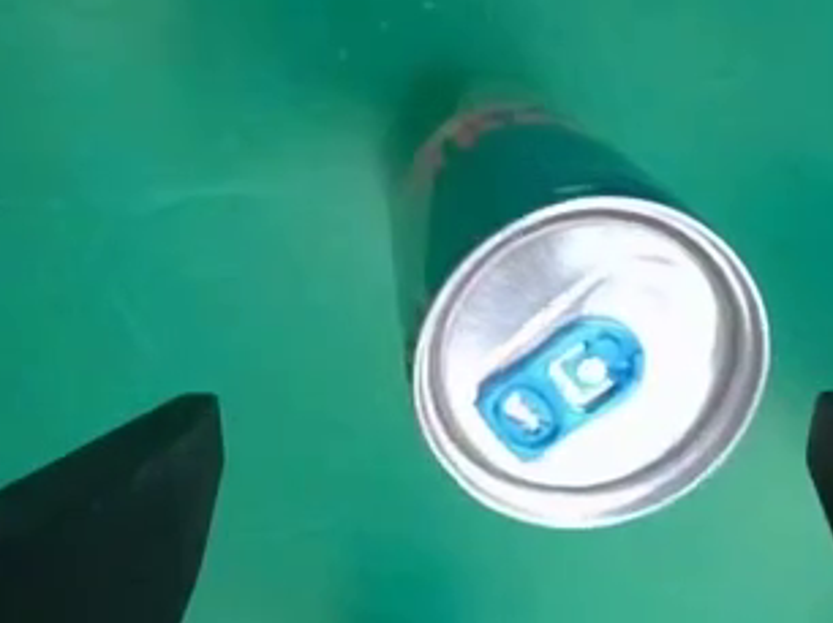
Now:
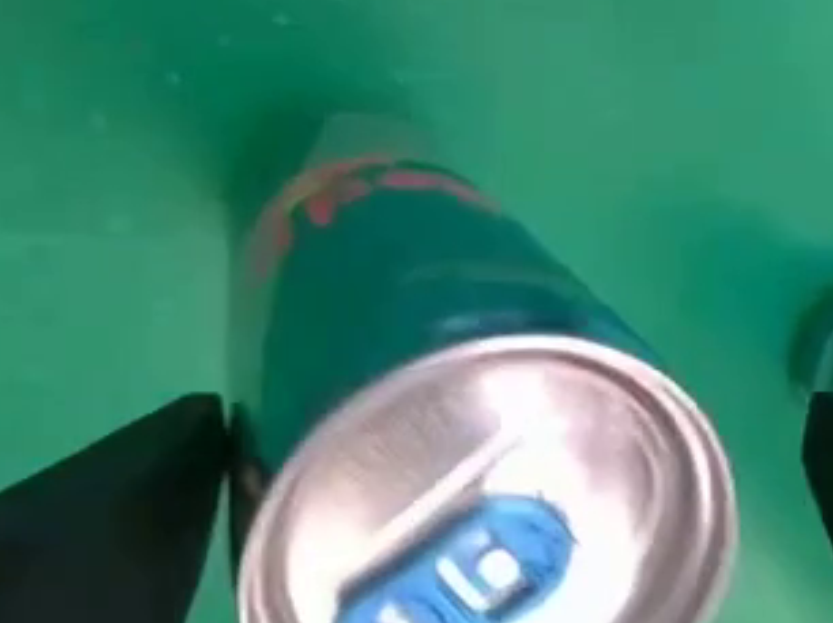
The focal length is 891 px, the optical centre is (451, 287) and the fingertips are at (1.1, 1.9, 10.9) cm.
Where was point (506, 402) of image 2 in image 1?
[597, 248]
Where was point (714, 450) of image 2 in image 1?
[753, 296]
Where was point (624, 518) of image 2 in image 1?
[685, 340]
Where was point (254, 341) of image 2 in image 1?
[418, 228]
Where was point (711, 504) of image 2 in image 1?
[752, 336]
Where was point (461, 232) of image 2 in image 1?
[571, 145]
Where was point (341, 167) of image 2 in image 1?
[479, 112]
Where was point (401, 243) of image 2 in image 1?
[527, 154]
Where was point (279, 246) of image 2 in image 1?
[433, 165]
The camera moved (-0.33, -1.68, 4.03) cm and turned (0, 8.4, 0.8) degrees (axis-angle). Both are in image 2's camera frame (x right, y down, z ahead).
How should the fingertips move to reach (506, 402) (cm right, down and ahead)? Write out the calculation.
In image 1: (597, 248)
Lens distortion: small
Corrected for the turn = (597, 248) rotated by (0, -8.4, -0.8) degrees = (465, 247)
Shift in y = 247 − 402 = -155 px
Pixels from centre = 247 − 287 = -40 px
Depth = (focal length × move down − pixels from centre × move ahead) ÷ shift = (891 × (-1.68) − (-40) × 4.03) ÷ (-155) = (-1496.88 − (-161.2)) ÷ (-155) = -1335.68 ÷ (-155) = 8.6 cm
Right of the camera = (x − centre x) × depth ÷ focal length = (506 − 451) × 8.6 ÷ 891 = 0.5 cm
Down from the camera = (y − centre y) × depth ÷ focal length = (402 − 287) × 8.6 ÷ 891 = 1.1 cm
From the fingertips = (right, down, depth) − fingertips = (0.5, 1.1, 8.6) − (1.1, 1.9, 10.9) = (-0.6, -0.8, -2.3) cm
Would closing now pinch that exact spot? maybe
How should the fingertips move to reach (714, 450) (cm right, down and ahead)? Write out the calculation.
In image 1: (753, 296)
Lens distortion: small
Corrected for the turn = (753, 296) rotated by (0, -8.4, -0.8) degrees = (613, 292)
Shift in y = 292 − 450 = -158 px
Pixels from centre = 292 − 287 = 5 px
Depth = (focal length × move down − pixels from centre × move ahead) ÷ shift = (891 × (-1.68) − 5 × 4.03) ÷ (-158) = (-1496.88 − 20.15) ÷ (-158) = -1517.03 ÷ (-158) = 9.6 cm
Right of the camera = (x − centre x) × depth ÷ focal length = (714 − 451) × 9.6 ÷ 891 = 2.8 cm
Down from the camera = (y − centre y) × depth ÷ focal length = (450 − 287) × 9.6 ÷ 891 = 1.8 cm
From the fingertips = (right, down, depth) − fingertips = (2.8, 1.8, 9.6) − (1.1, 1.9, 10.9) = (1.7, -0.1, -1.3) cm
Would closing now pinch that exact spot? yes
